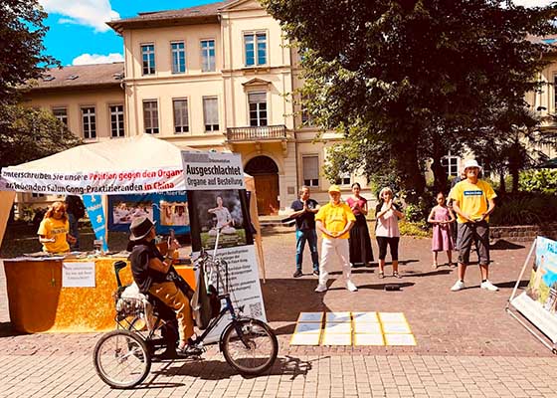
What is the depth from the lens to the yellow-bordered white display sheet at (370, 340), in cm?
650.8
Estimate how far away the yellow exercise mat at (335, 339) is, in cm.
656.6
